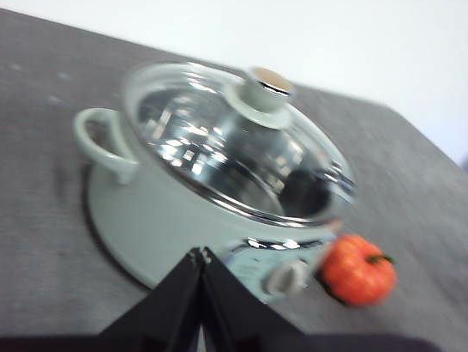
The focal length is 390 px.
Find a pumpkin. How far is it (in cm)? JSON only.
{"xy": [357, 270], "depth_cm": 43.2}
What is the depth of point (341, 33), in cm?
95.9
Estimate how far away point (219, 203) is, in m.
0.277
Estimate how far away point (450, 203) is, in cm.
78.6
